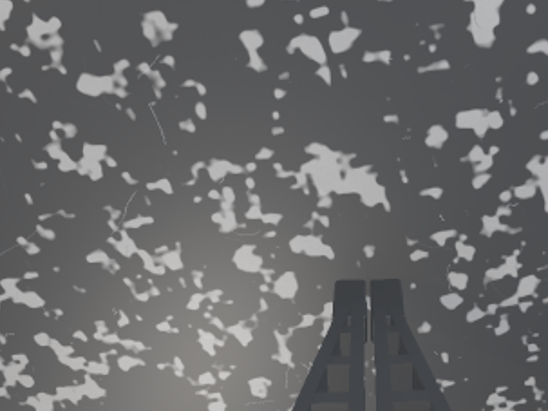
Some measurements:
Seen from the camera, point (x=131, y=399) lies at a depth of 204 mm.
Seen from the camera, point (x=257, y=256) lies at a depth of 173 mm.
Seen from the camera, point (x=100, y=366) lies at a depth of 200 mm.
